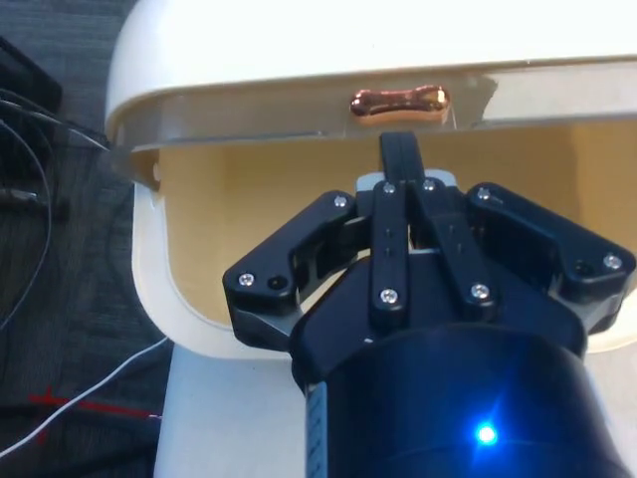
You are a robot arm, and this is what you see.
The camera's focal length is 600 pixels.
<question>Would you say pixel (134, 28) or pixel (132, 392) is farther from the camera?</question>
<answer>pixel (132, 392)</answer>
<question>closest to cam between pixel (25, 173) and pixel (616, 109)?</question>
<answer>Should be pixel (616, 109).</answer>
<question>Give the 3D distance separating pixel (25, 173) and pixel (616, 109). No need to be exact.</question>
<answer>Close to 138 cm.</answer>
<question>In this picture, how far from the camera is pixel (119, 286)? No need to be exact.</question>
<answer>Pixel (119, 286) sits about 138 cm away.</answer>
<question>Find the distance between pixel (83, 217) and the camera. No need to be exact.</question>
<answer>Roughly 142 cm from the viewpoint.</answer>
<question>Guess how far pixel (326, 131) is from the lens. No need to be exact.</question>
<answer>I'd estimate 29 cm.</answer>
